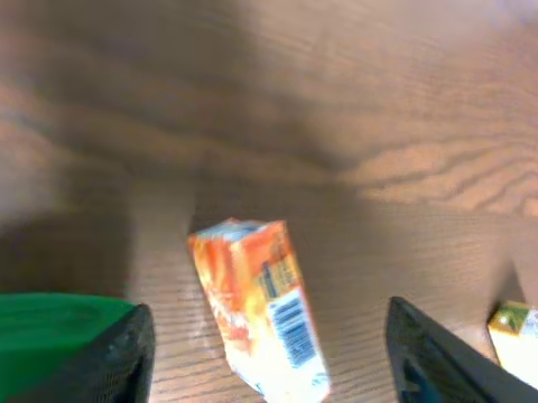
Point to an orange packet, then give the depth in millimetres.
(x=261, y=308), 134 mm

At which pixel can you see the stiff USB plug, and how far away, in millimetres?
I can't tell, because I don't see any stiff USB plug.

